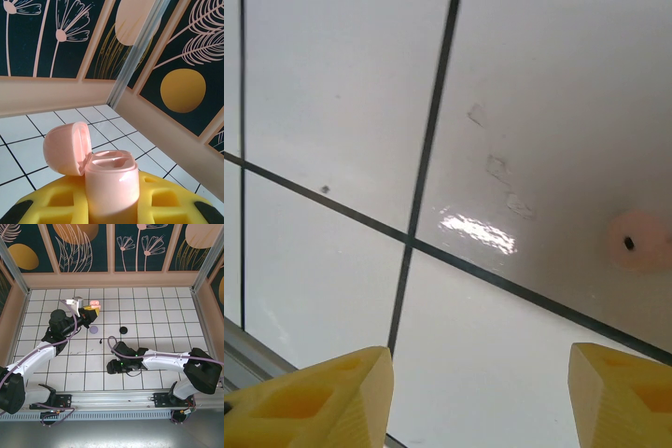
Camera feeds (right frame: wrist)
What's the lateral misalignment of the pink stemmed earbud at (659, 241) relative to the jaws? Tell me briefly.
Roughly 49 millimetres right.
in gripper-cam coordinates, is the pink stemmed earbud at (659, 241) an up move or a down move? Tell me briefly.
The gripper should go up.
